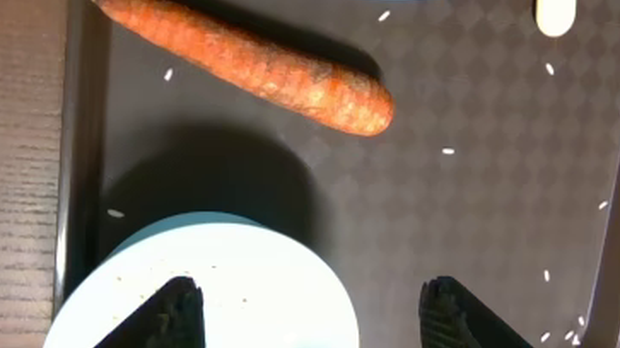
Given the gripper's current pointing direction, how far ahead of the fingertips is the tray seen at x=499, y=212 in cm? Digits only.
16.6
Which way is the carrot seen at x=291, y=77 from the fingertips, left or right, and how far in cm? Digits only. Use signs: + is right.
-0.6
Which side of the fingers is the tray on, and how far over in cm? Digits only. Positive means right.
+10.1
tcp to the carrot along the approach axis, how far
Use cm. Digits only.
13.4
